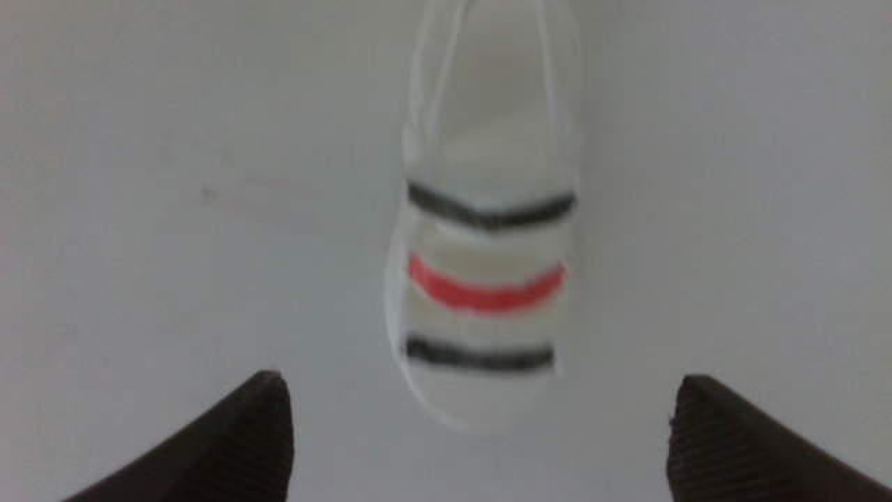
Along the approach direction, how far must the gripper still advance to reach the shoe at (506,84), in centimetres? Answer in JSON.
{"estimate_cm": 9.0}
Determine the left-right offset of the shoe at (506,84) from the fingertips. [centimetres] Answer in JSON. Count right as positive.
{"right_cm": 1.2}
